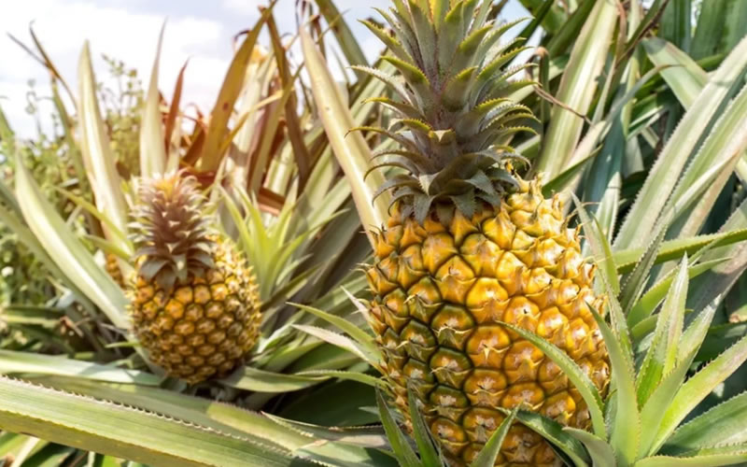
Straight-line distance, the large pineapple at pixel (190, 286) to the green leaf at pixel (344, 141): 22.7 cm.
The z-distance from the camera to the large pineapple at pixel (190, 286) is 87.2 cm.
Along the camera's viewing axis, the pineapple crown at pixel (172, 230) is 86.5 cm out.
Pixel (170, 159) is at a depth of 117.4 cm.
